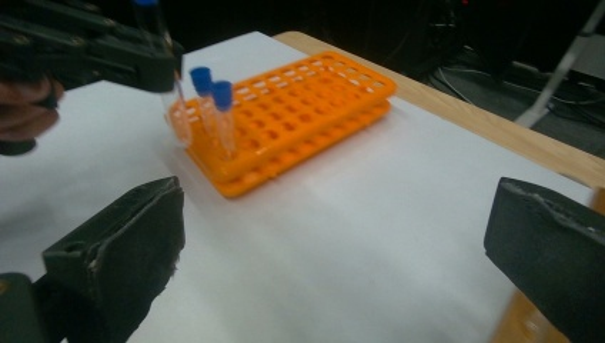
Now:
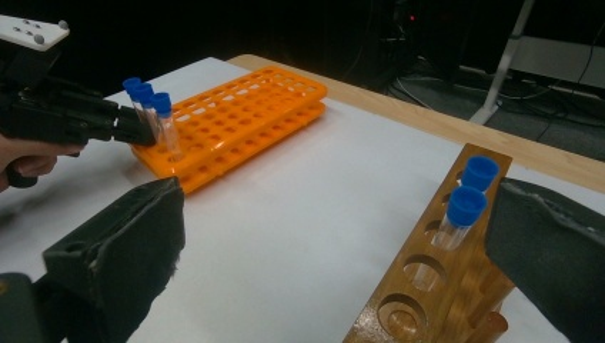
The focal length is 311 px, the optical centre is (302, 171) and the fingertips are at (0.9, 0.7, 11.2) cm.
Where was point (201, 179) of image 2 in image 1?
[252, 180]
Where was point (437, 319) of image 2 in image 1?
out of view
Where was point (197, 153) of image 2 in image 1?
[252, 151]
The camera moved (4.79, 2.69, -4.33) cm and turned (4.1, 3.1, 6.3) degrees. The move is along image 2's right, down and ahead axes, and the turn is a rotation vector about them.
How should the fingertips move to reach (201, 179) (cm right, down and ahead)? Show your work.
In image 1: (252, 180)
Lens distortion: small
With the camera's turn undone = (252, 180) rotated by (-4.1, -3.1, -6.3) degrees = (237, 209)
Shift in x = 237 − 201 = 36 px
Pixels from centre = 237 − 302 = -65 px
Depth = (focal length × move right − pixels from centre × move ahead) ÷ shift = (311 × 4.79 − (-65) × (-4.33)) ÷ 36 = (1489.69 − 281.45) ÷ 36 = 1208.24 ÷ 36 = 33.6 cm
Right of the camera = (x − centre x) × depth ÷ focal length = (201 − 302) × 33.6 ÷ 311 = -10.9 cm
Down from the camera = (y − centre y) × depth ÷ focal length = (179 − 171) × 33.6 ÷ 311 = 0.9 cm
Offset = (right, down, depth) − fingertips = (-10.9, 0.9, 33.6) − (0.9, 0.7, 11.2) = (-11.8, 0.2, 22.4) cm
Between the fingers? no
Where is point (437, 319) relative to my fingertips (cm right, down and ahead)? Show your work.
In image 1: out of view, so can't triangulate
Depth ≈ 14.8 cm
Right of the camera = (x − centre x) × depth ÷ focal length = (437 − 302) × 14.8 ÷ 311 = 6.4 cm
Down from the camera = (y − centre y) × depth ÷ focal length = (319 − 171) × 14.8 ÷ 311 = 7.0 cm
Offset = (right, down, depth) − fingertips = (6.4, 7.0, 14.8) − (0.9, 0.7, 11.2) = (5.5, 6.3, 3.6) cm
Between the fingers? no
